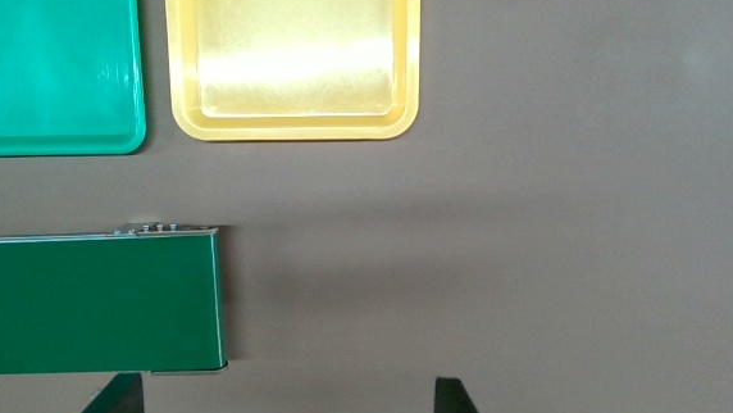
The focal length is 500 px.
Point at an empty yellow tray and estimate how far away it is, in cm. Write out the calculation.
Location: (291, 28)
Edge pixels: (167, 20), (419, 20)
Size in pixels = 419 - 167 = 252 px
Physical size ~ 26.3 cm
Depth = focal length * physical size / size in pixels = 500 * 26.3 / 252 = 52.2 cm
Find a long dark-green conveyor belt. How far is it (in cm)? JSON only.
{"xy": [65, 303], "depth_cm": 52.7}
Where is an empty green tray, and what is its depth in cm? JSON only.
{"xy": [28, 28], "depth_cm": 54.4}
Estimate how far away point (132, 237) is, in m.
0.514
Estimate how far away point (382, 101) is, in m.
0.554
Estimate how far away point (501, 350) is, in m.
0.601
